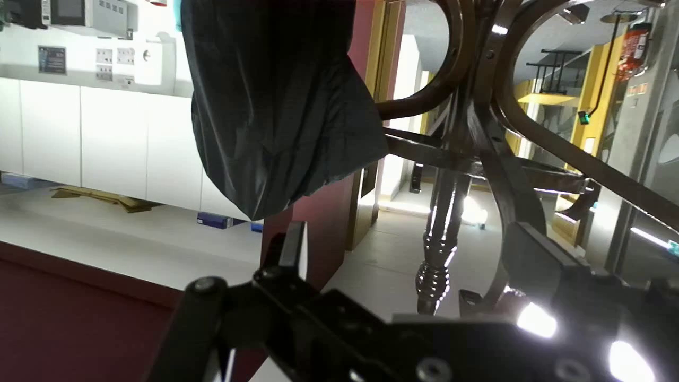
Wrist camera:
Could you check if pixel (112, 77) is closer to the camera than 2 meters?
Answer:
No.
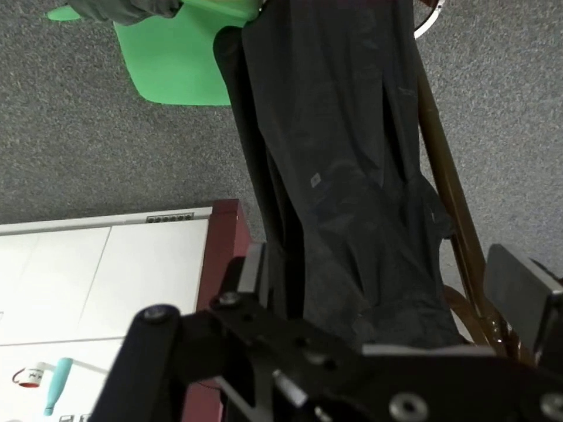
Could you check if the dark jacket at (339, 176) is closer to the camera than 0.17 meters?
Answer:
No.
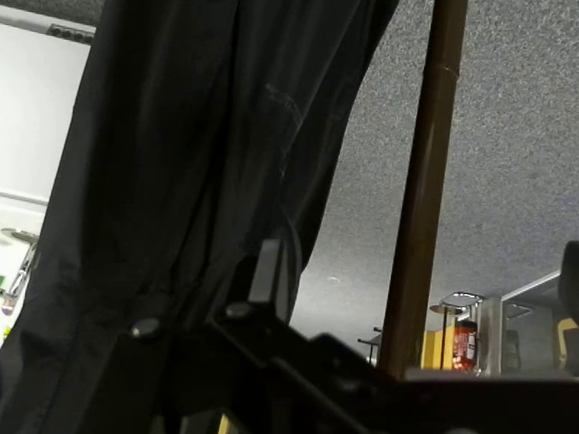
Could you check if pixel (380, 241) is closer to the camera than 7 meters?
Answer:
Yes.
